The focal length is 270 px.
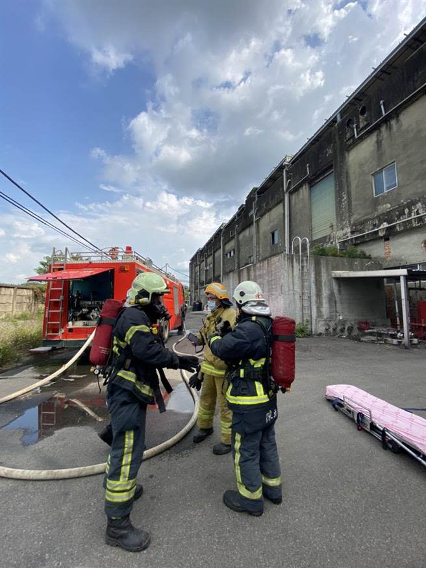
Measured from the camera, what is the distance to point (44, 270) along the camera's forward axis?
30.9 meters

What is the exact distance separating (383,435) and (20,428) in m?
4.40

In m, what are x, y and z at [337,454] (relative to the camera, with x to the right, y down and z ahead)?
(1.30, 1.79, 2.79)

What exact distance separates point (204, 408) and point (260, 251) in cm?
2257

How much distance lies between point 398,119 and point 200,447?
16.2 m

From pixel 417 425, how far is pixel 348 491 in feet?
4.32

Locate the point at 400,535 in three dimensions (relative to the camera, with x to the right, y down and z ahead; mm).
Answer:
(1269, 1696, 1802)

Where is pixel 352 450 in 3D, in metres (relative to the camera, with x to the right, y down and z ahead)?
(1.50, 1.79, 2.87)

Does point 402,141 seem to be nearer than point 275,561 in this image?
No

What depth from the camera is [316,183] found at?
17797 millimetres

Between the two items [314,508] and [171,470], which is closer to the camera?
[314,508]

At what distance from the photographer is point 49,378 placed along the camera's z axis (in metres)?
4.63

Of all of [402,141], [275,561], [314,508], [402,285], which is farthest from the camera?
[402,141]

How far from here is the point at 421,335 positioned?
34.6 feet

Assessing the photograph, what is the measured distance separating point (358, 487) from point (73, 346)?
654 centimetres

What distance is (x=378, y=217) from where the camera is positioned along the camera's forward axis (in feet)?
43.6

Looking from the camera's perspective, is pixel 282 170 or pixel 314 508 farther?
pixel 282 170

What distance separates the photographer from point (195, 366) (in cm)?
244

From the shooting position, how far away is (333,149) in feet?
53.1

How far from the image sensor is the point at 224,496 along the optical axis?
213cm

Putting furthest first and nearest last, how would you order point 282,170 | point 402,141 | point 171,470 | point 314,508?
point 282,170 > point 402,141 > point 171,470 > point 314,508

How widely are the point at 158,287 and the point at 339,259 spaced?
1169 centimetres

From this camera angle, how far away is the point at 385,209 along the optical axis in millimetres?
13008
